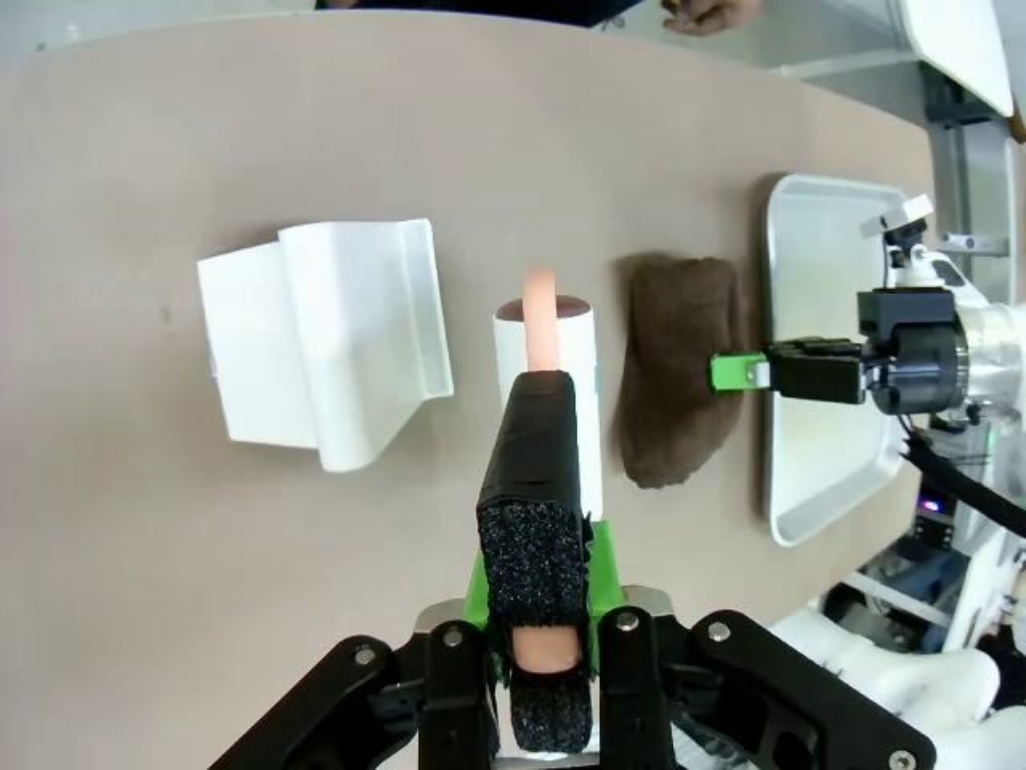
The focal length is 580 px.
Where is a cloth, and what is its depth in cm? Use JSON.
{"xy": [677, 387], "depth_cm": 41.3}
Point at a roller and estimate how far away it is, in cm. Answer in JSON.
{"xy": [549, 387], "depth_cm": 15.3}
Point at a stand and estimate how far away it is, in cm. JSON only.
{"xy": [327, 340], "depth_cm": 23.6}
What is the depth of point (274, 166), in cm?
28.7
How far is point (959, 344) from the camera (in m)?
0.299
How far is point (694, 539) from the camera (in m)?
0.516
